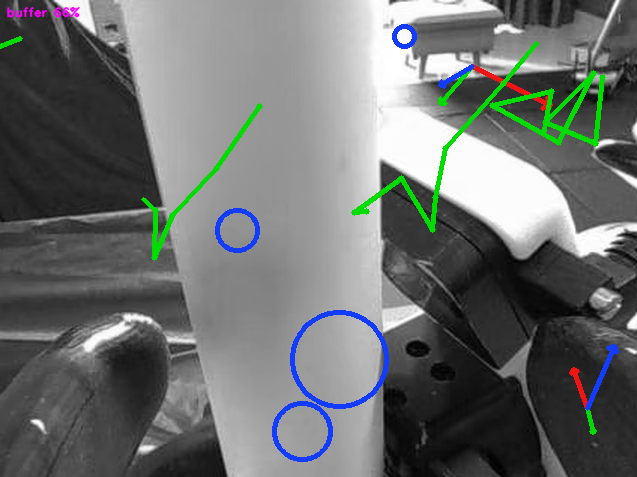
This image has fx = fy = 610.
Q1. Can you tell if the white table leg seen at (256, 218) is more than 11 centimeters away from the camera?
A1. No

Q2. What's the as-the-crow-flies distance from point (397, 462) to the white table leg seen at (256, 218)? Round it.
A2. 7 centimeters

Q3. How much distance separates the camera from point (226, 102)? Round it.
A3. 7 centimeters

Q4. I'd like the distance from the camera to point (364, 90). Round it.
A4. 8 centimeters

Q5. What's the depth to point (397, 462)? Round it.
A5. 13 centimeters

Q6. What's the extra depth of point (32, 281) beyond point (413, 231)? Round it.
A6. 42 centimeters

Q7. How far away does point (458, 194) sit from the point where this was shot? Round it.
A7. 11 centimeters

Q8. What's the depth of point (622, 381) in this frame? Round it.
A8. 8 centimeters

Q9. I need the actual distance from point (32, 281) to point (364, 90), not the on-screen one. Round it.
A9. 53 centimeters

